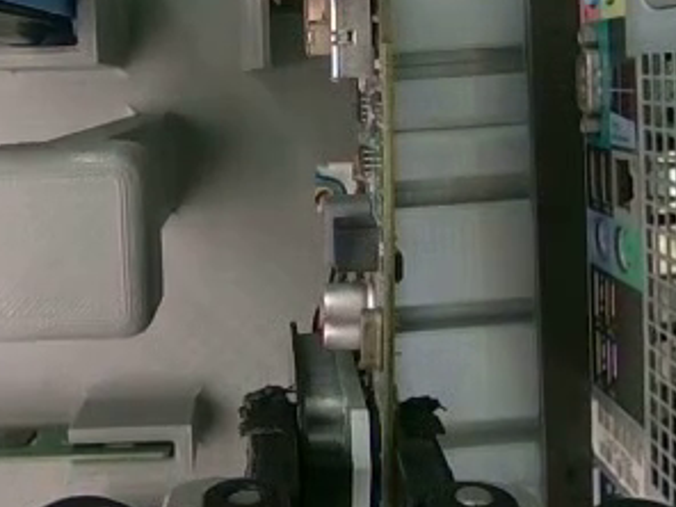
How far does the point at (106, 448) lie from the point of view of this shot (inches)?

10.3 in

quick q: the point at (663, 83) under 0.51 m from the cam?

yes

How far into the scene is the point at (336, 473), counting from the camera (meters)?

0.137 m

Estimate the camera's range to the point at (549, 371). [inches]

11.0 in

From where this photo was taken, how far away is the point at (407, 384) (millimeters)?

295 mm

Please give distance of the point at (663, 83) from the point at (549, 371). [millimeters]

102 mm

